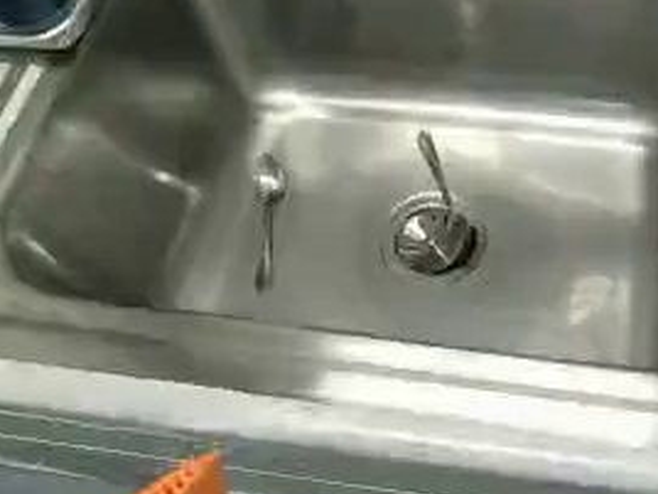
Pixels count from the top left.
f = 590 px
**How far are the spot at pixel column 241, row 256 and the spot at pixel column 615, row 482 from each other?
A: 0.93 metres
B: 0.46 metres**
B

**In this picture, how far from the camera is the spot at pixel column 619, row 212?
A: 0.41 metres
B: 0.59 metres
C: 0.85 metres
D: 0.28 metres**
B

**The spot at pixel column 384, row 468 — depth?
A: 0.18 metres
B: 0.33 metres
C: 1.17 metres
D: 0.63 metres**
B

